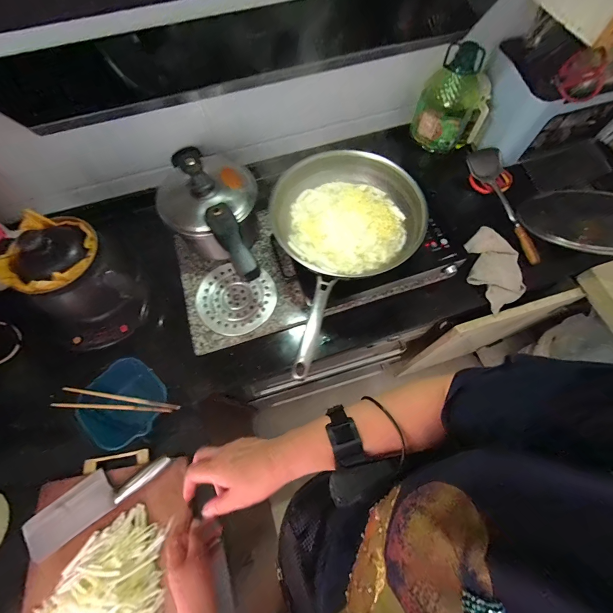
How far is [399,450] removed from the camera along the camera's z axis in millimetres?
352

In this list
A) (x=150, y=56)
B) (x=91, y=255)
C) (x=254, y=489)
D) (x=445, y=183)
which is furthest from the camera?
(x=445, y=183)

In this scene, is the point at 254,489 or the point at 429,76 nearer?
the point at 254,489

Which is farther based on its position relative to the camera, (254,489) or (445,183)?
(445,183)

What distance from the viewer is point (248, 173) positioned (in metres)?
0.691

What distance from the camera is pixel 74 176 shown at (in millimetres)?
698

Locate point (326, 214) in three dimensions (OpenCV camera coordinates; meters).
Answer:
(0.045, -0.211, 0.692)

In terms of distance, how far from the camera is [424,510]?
9.36 inches

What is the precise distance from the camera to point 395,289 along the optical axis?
2.428 feet

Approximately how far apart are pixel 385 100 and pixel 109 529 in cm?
113.4

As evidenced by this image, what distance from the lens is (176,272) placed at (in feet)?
2.562

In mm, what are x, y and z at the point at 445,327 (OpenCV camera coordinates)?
(400, 60, 871)

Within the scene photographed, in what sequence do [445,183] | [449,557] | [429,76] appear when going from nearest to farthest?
[449,557], [429,76], [445,183]

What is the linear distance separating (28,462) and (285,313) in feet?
2.040

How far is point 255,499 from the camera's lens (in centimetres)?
34.5

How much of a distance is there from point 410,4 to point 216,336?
864mm

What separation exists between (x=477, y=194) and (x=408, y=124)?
0.924 ft

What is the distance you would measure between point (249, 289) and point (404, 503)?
56.8 centimetres

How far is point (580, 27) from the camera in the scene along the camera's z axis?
0.492 m

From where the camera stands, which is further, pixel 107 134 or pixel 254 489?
pixel 107 134

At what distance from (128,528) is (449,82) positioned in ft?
3.745

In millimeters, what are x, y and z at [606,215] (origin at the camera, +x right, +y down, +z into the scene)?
(811, -247, 820)

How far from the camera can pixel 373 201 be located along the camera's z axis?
708 millimetres
